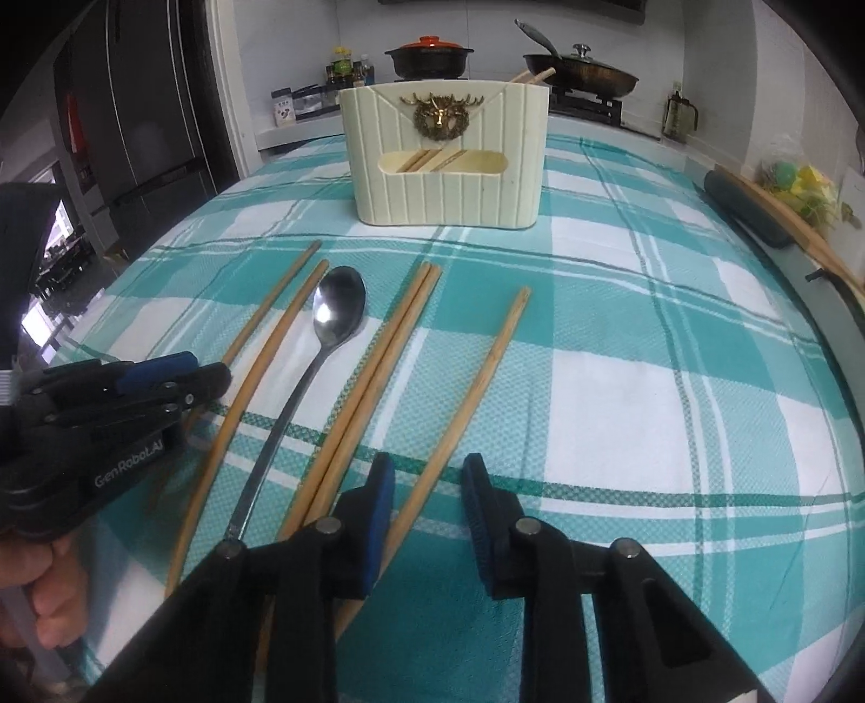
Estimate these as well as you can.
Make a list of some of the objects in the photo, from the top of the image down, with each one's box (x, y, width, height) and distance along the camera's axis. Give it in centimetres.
cream utensil holder: [341, 80, 208, 149]; 20.3 cm
silver metal spoon: [224, 267, 143, 273]; 16.9 cm

